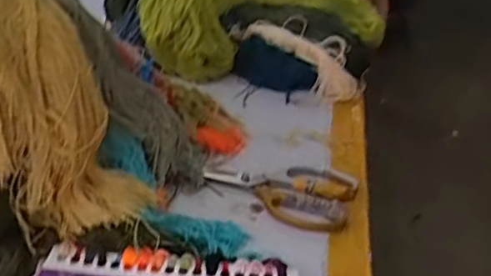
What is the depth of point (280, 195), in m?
0.70
